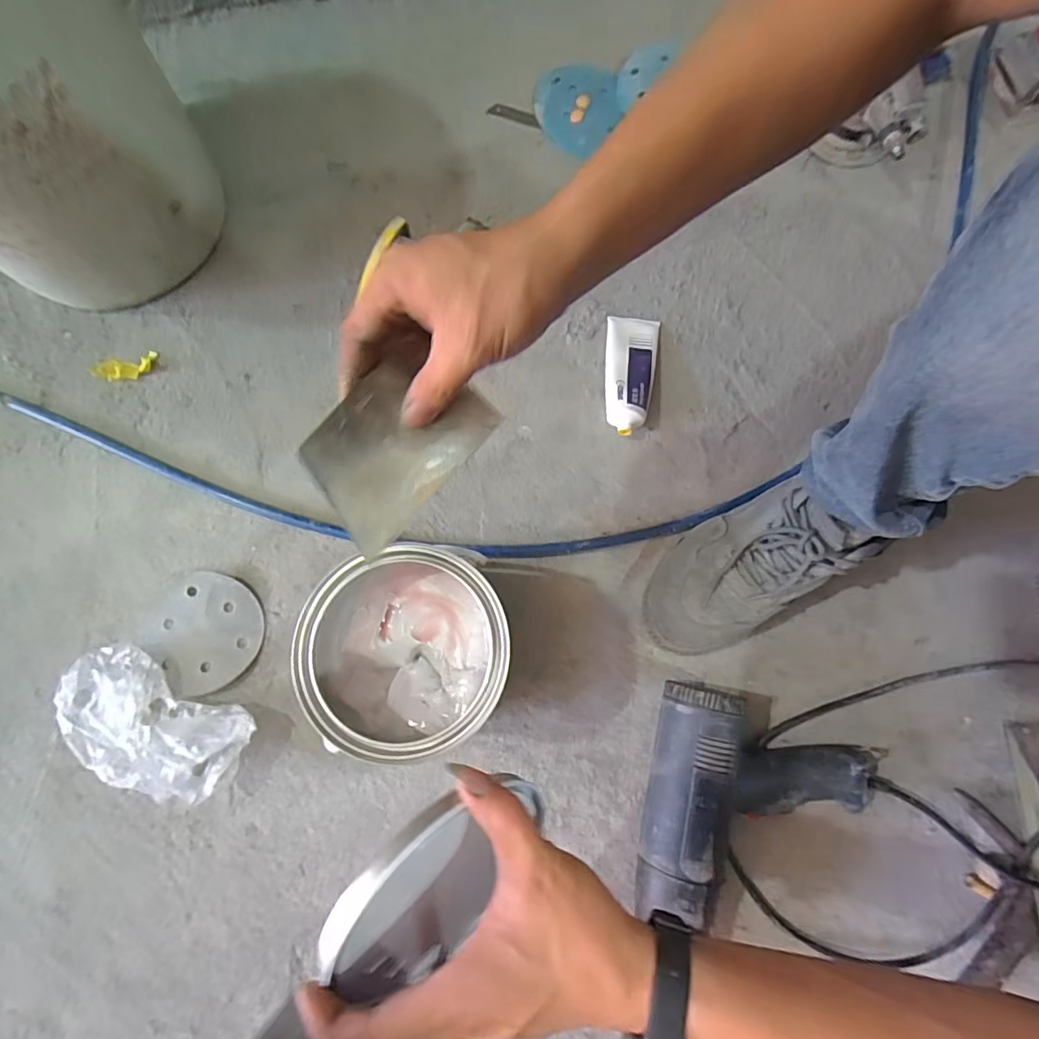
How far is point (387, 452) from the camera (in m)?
0.29
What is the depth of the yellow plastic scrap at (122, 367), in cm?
56.3
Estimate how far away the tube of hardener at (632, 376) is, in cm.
56.5
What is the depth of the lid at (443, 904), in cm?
28.8
